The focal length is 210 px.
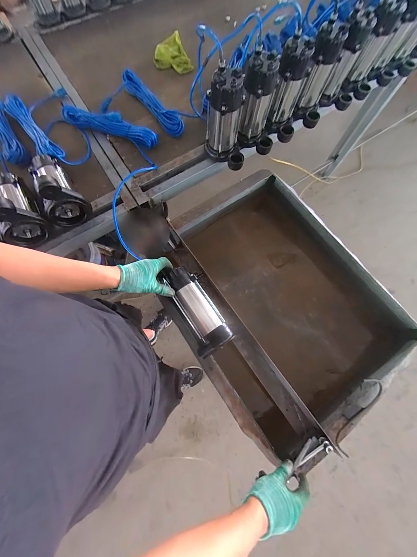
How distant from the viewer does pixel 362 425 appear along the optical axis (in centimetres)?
122.4

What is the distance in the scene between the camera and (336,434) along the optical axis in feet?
1.72

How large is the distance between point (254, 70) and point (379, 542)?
7.582ft

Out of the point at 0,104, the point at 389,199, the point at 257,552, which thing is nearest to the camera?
the point at 0,104

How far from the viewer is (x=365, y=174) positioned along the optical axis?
5.489ft

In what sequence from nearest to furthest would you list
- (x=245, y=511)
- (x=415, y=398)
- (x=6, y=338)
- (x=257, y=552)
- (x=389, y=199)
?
1. (x=6, y=338)
2. (x=245, y=511)
3. (x=257, y=552)
4. (x=415, y=398)
5. (x=389, y=199)

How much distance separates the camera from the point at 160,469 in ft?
3.98

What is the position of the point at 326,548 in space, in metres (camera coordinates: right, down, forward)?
(0.638, 1.453, 1.118)

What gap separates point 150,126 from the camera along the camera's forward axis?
795mm

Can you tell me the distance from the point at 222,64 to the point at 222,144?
200mm

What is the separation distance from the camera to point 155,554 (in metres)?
0.29

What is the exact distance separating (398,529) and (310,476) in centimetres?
65.7

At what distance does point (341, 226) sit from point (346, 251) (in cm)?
125.8

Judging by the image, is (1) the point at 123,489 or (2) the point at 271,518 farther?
(1) the point at 123,489

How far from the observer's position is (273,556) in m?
0.99

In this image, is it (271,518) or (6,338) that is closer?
(6,338)

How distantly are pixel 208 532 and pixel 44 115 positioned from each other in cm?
135.5

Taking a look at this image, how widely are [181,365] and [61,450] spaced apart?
1.21 metres

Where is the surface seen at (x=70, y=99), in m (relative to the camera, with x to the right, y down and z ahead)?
(-0.598, -0.775, 0.900)

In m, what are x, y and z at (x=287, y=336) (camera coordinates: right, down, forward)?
(0.306, 0.226, 0.802)

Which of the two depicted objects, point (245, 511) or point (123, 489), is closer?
point (245, 511)

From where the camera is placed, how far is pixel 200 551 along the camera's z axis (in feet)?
1.01

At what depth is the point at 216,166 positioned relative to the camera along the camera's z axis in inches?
30.97
